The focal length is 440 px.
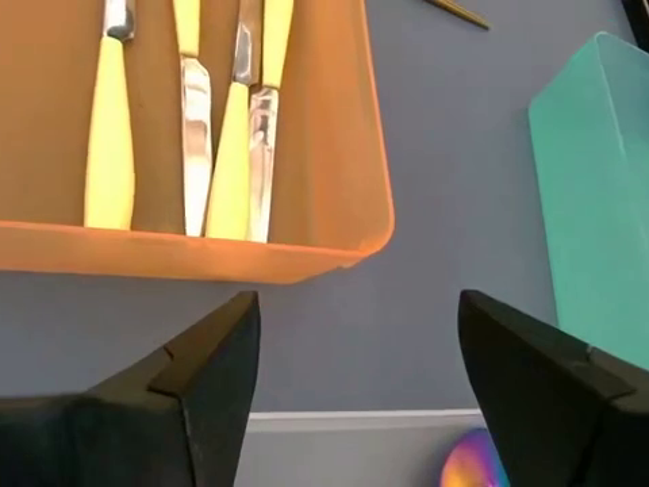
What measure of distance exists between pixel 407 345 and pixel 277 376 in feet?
0.24

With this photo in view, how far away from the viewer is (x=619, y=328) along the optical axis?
0.817ft

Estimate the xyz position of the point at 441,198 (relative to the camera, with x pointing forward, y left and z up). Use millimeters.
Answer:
(283, -75, 29)

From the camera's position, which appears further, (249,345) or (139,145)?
(139,145)

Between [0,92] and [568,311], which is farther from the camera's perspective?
[568,311]

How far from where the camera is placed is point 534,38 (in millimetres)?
397

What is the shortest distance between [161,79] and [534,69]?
0.31 m

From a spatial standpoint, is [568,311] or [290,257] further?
[568,311]

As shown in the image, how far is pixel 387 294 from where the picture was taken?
242 mm

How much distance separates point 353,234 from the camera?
0.20 m

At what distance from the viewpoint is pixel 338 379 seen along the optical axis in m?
0.21

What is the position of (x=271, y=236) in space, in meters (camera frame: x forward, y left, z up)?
(0.225, 0.027, 0.004)

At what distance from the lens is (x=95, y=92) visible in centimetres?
20.9

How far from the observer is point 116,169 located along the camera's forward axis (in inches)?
7.67

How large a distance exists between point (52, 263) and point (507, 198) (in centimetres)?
27.4

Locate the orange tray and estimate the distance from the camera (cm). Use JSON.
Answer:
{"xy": [153, 244], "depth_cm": 14.3}

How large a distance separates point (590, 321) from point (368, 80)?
0.20 meters

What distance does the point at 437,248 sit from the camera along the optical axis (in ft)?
0.88
